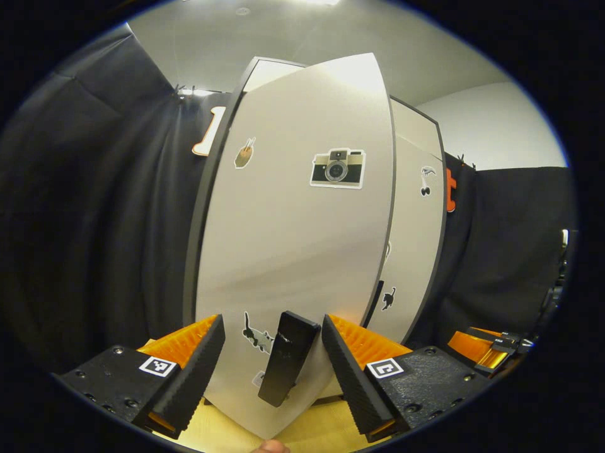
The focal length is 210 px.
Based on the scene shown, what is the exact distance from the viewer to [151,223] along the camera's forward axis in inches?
22.16

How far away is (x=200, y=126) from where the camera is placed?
0.710 m

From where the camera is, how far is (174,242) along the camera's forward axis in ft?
2.081

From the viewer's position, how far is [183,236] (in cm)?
65.6
